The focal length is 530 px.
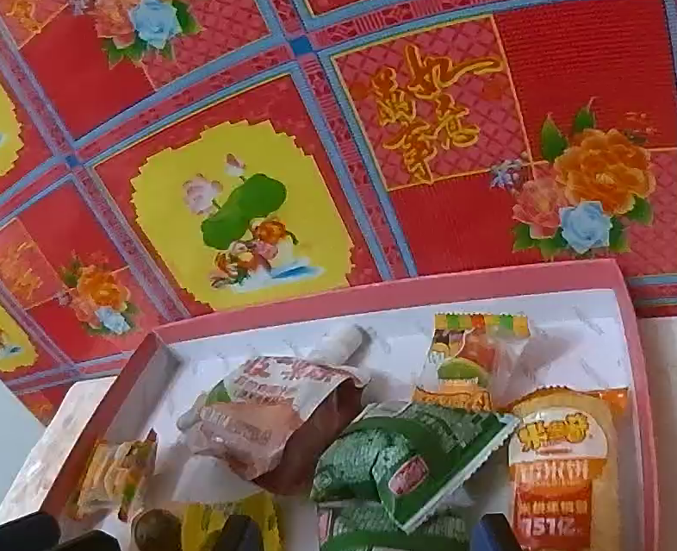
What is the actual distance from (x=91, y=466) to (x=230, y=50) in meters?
0.223

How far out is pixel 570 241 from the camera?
22.2 centimetres

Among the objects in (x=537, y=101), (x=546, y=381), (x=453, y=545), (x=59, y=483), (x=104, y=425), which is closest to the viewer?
(x=453, y=545)

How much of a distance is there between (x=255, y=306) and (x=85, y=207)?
0.389 feet

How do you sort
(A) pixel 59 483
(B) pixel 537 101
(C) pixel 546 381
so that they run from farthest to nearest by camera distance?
(A) pixel 59 483, (C) pixel 546 381, (B) pixel 537 101

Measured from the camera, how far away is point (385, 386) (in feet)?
0.812

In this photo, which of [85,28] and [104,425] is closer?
[85,28]

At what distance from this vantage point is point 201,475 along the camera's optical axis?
249mm

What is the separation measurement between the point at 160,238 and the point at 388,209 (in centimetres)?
13.0

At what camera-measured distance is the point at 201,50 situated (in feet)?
0.700

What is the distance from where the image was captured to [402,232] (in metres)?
0.247

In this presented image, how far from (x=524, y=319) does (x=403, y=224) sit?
73 millimetres

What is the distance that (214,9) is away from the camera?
200mm

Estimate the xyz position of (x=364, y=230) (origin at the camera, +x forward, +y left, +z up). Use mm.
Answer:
(252, -12, 21)

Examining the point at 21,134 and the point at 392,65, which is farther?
the point at 21,134

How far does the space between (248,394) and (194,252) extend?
0.096 meters

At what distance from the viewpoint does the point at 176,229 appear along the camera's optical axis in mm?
281

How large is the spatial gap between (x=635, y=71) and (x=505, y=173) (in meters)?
0.071

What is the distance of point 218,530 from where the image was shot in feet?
0.629

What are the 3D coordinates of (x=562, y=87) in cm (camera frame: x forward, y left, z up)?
(18.3, -8.3, 7.6)

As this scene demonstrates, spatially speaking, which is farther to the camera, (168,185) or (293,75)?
(168,185)

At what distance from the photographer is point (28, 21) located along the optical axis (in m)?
0.215

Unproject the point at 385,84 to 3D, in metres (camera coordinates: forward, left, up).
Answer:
(0.205, -0.018, 0.078)
